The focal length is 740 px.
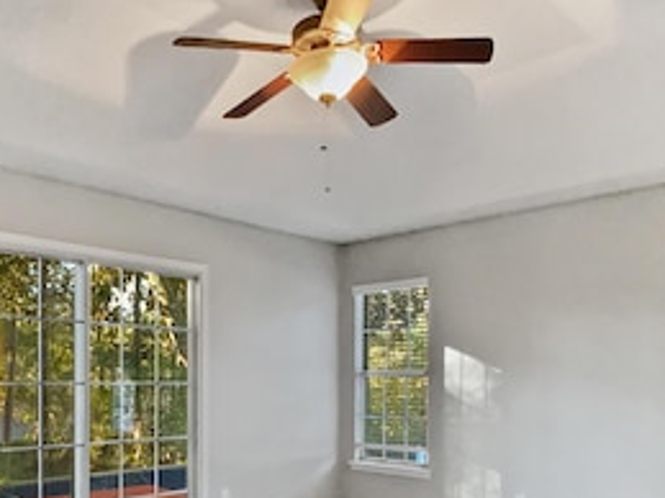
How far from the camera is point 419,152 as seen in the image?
460 centimetres

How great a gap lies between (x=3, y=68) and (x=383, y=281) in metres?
4.00

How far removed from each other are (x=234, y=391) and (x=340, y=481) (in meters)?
1.53

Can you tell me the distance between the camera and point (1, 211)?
4.44 metres

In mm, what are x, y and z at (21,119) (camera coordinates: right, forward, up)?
(-1598, 3746, 652)

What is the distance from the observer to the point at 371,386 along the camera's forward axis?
262 inches

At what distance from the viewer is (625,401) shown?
17.0ft

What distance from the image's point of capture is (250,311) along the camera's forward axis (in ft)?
19.7

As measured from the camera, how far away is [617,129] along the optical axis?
4.29 meters

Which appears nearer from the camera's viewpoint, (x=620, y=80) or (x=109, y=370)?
(x=620, y=80)

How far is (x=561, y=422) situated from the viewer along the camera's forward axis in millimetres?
5412

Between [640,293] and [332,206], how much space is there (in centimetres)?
216

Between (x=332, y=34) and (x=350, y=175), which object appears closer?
(x=332, y=34)

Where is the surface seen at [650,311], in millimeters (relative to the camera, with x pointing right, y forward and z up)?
(2045, 5195, -457)

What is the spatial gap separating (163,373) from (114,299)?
0.70 meters

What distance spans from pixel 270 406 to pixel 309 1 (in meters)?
3.86

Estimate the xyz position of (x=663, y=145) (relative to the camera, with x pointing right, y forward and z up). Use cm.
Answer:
(178, 453, 52)

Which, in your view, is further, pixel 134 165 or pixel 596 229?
pixel 596 229

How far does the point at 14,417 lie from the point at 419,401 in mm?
3347

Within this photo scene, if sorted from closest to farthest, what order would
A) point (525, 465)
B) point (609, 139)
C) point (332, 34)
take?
1. point (332, 34)
2. point (609, 139)
3. point (525, 465)

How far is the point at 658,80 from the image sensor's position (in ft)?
12.2

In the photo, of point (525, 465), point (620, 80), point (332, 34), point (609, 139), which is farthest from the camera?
point (525, 465)

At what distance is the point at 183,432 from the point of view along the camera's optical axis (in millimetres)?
5391
